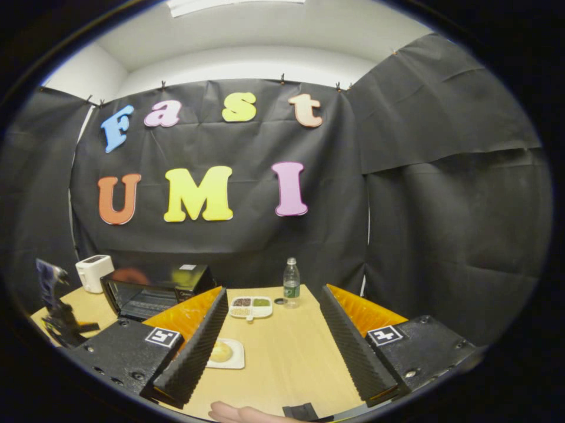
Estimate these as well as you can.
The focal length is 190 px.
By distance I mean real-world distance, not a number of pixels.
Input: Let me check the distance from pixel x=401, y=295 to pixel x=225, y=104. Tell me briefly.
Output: Roughly 1547 millimetres in a straight line.
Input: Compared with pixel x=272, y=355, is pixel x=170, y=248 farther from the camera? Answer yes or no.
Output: Yes.
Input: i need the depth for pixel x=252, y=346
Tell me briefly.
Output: Looks like 412 millimetres.
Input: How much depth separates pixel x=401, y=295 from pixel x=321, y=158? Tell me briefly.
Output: Roughly 316 millimetres farther from the camera.
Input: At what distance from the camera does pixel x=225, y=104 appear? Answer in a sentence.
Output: Pixel x=225, y=104 sits about 967 millimetres away.
